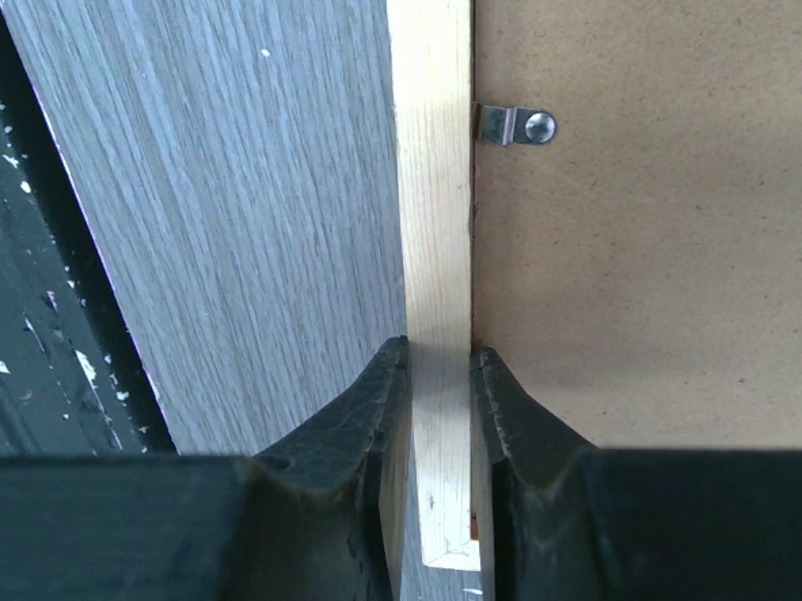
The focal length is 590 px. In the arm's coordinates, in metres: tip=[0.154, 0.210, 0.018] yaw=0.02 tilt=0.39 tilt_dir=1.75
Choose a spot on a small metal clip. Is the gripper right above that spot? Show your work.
Small metal clip: at (509, 124)
Spot straight below the gripper: (441, 359)
Gap right in the picture ≈ 0.015 m
Gap up in the picture ≈ 0.060 m
Picture right, in the arm's axes = (cos(yaw), sin(yaw)) = (cos(0.02), sin(0.02)) = (1.000, 0.020)
Picture up, in the arm's axes = (-sin(yaw), cos(yaw)) = (-0.020, 1.000)
Move = gap right * picture right + gap up * picture up = 0.015 * (1.000, 0.020) + 0.060 * (-0.020, 1.000) = (0.014, 0.060) m
Target = tip + move = (0.154, 0.210) + (0.014, 0.060) = (0.168, 0.270) m
Distance to move = sqrt(0.014^2 + 0.060^2) = 0.062 m
Lined up (within 0.02 m)? 0.062 >= 0.02, so no
